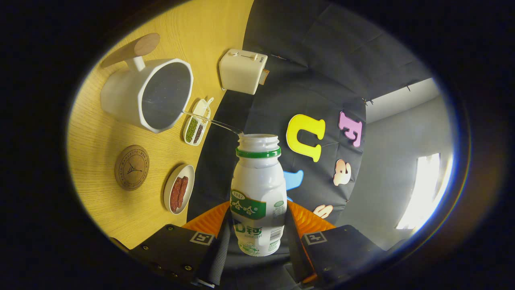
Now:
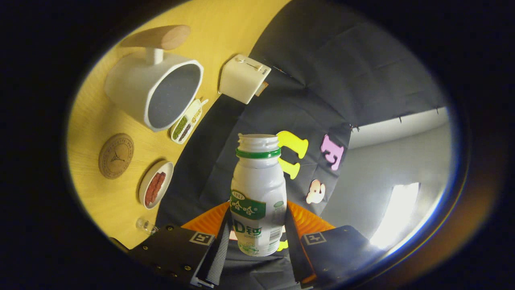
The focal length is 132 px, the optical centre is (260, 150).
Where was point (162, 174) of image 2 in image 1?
[184, 178]
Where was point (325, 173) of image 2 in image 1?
[348, 151]
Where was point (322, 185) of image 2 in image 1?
[347, 164]
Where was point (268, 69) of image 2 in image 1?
[265, 57]
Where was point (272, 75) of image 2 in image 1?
[272, 62]
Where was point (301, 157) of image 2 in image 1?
[320, 138]
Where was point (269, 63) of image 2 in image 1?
[266, 52]
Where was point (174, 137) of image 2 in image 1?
[187, 140]
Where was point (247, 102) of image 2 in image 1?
[253, 92]
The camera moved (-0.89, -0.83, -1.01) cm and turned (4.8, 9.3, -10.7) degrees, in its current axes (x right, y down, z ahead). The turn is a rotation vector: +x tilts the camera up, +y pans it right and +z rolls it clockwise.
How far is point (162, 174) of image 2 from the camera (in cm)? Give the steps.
In image 1: (184, 178)
Lens distortion: too large to triangulate
Estimated depth ≈ 33.0 cm
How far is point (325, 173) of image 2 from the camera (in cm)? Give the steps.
In image 1: (348, 151)
Lens distortion: too large to triangulate
Estimated depth ≈ 104.1 cm
